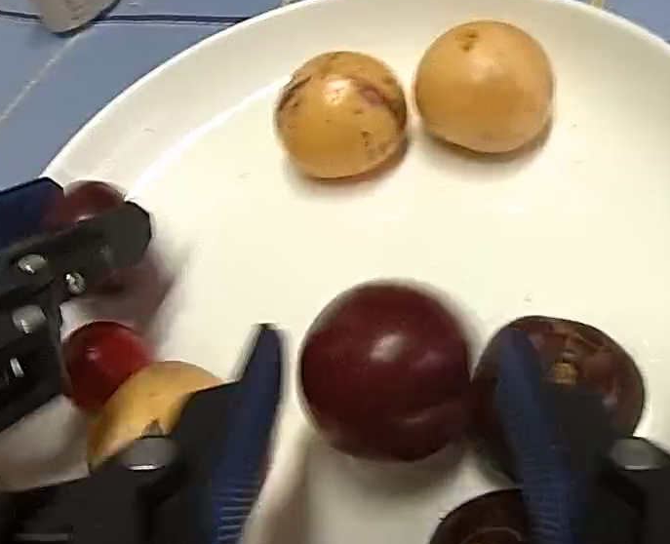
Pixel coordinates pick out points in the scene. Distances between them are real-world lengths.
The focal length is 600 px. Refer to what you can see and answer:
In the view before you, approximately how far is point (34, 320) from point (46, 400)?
17 millimetres

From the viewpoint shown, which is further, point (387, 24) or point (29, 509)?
point (387, 24)

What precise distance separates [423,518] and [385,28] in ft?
0.570

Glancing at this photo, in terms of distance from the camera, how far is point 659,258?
6.10 inches

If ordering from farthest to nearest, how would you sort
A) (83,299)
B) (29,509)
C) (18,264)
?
1. (83,299)
2. (18,264)
3. (29,509)

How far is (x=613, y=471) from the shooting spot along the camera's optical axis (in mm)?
71

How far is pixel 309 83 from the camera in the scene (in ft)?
0.606

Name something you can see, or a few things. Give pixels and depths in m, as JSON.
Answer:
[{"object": "small fruit", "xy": [103, 361], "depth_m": 0.162}, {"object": "plum", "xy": [383, 372], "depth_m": 0.111}, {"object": "pale fruit", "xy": [149, 409], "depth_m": 0.142}]

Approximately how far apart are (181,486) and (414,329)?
5.5 cm

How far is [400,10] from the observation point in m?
0.214

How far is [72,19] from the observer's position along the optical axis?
1.131 feet

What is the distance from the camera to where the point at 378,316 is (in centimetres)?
11.6

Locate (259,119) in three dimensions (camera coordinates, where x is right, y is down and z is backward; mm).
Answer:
(-30, -59, -230)

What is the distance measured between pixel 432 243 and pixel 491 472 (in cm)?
7.4

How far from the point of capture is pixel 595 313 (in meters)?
0.156

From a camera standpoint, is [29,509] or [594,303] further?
[594,303]

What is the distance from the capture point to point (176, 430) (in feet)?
0.297

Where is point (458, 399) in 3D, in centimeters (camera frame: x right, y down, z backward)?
(2.3, 2.5, -11.3)
